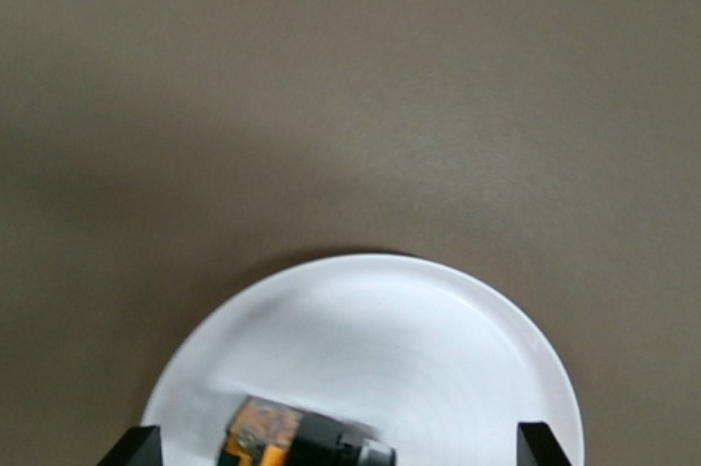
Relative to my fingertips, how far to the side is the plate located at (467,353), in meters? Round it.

0.05 meters right to line up with the plate located at (467,353).

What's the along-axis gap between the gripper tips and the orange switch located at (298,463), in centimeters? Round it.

It's 6 centimeters.

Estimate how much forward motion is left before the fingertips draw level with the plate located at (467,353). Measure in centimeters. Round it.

The plate located at (467,353) is 10 centimeters ahead.

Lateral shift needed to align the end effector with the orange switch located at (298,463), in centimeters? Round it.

2 centimeters left to line up with the orange switch located at (298,463).

